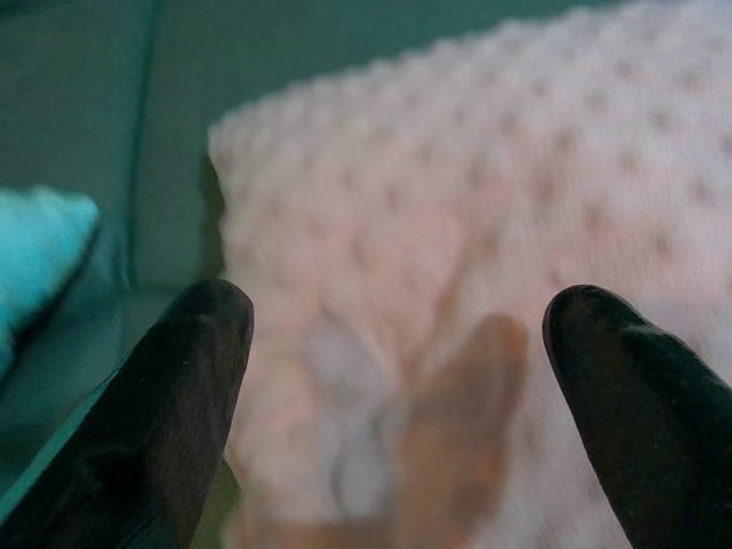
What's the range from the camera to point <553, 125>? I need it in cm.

Point <553, 125> sits 15.4 centimeters from the camera.

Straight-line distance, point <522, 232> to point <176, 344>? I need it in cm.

Straight-line distance, point <522, 232> to point <176, 344>: 10.4 centimeters.

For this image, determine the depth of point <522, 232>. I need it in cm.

Point <522, 232> is at a depth of 13.9 centimeters.

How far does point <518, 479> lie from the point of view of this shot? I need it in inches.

From where the picture was taken, point <518, 479> is about 4.6 inches away.

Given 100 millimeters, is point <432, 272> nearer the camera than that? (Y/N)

N.

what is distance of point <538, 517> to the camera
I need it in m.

Along the camera's viewing axis, point <538, 517> is 0.113 meters out.

